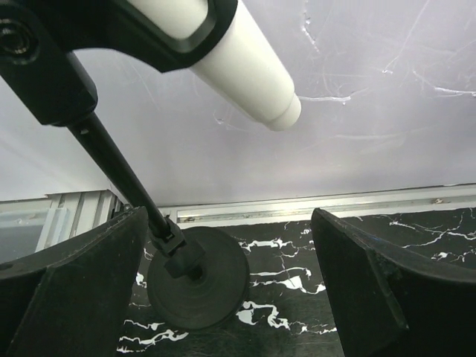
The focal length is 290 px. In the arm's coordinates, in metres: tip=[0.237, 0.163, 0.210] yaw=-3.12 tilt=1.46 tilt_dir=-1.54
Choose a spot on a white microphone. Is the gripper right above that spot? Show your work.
White microphone: at (242, 68)
Where the gripper would land: (245, 297)
Gap right in the image: about 0.011 m
Gap up in the image: about 0.035 m
Image right, in the arm's axes = (cos(yaw), sin(yaw)) = (cos(-3.12), sin(-3.12)) = (-1.000, -0.022)
Image up, in the arm's axes = (-sin(yaw), cos(yaw)) = (0.022, -1.000)
Move = gap right * image right + gap up * image up = 0.011 * (-1.000, -0.022) + 0.035 * (0.022, -1.000) = (-0.010, -0.035) m
Target = tip + move = (0.237, 0.163) + (-0.010, -0.035) = (0.227, 0.128) m
Length of the move = sqrt((-0.010)^2 + (-0.035)^2) = 0.036 m
Lined up (within 0.02 m)? 0.036 >= 0.02, so no
